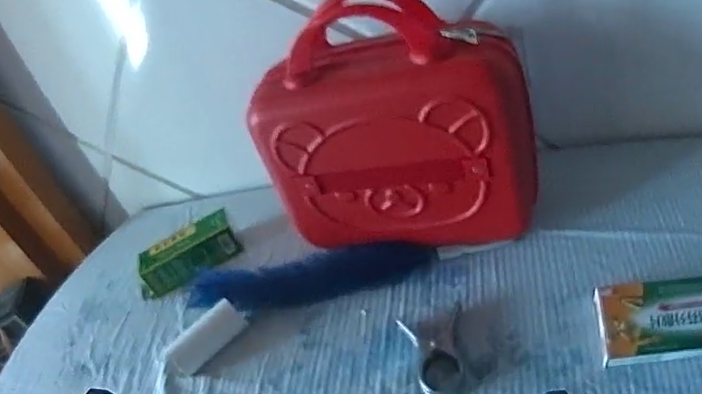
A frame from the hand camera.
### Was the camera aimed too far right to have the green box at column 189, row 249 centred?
yes

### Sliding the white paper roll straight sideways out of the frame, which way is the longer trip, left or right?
right

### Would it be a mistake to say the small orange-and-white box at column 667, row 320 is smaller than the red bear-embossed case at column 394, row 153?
no

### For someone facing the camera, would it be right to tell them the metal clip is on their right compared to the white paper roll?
no

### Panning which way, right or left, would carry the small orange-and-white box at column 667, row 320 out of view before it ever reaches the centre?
left

